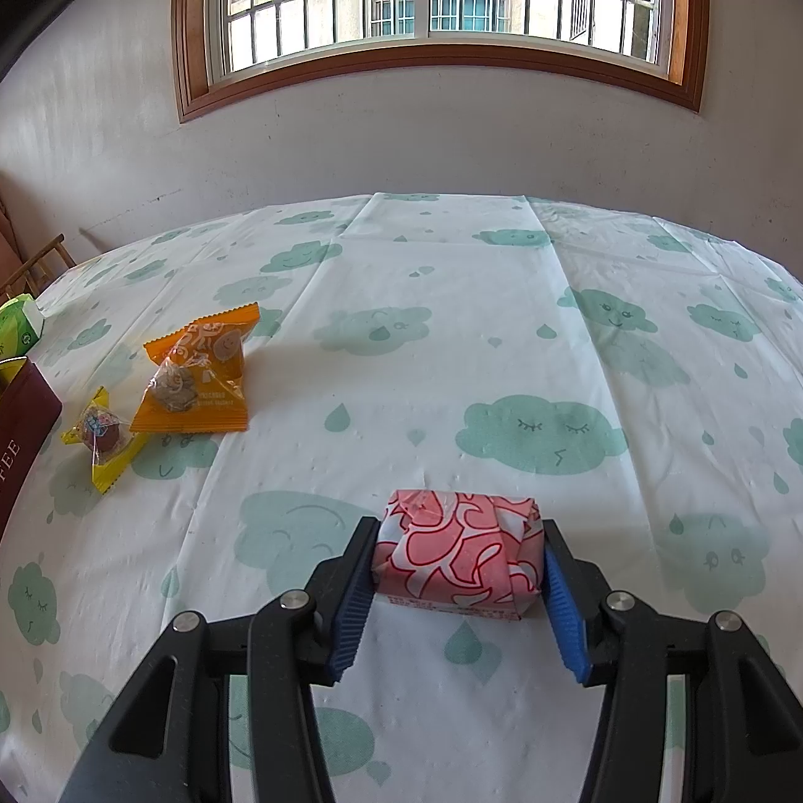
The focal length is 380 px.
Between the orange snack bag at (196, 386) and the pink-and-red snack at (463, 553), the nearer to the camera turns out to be the pink-and-red snack.
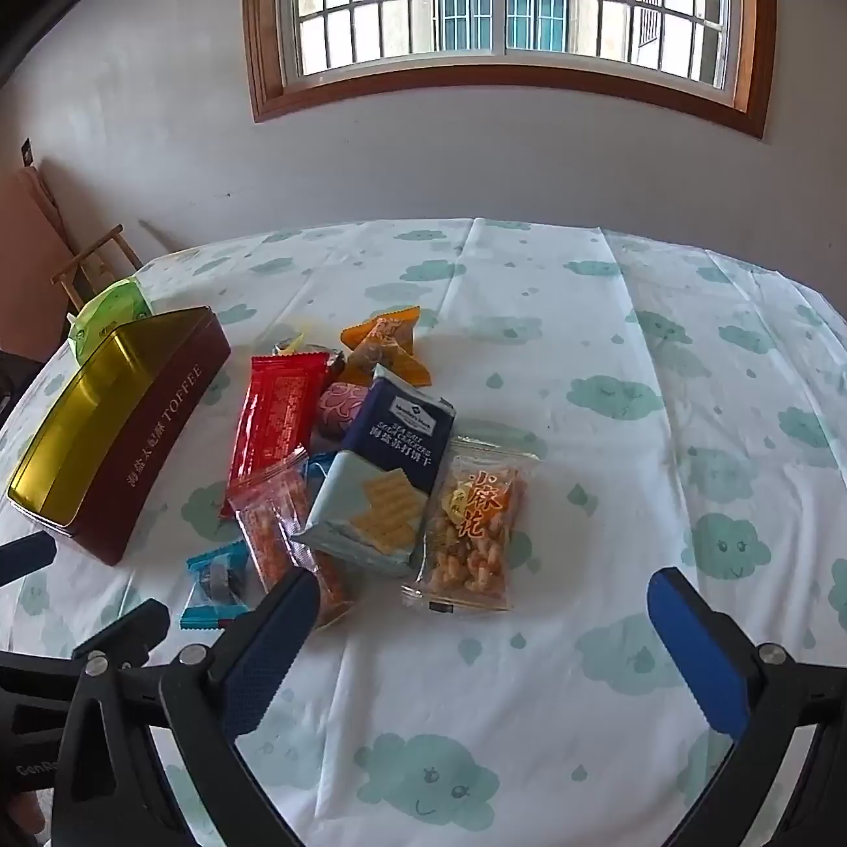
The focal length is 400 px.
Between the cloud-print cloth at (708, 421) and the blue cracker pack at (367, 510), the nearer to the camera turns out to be the blue cracker pack.
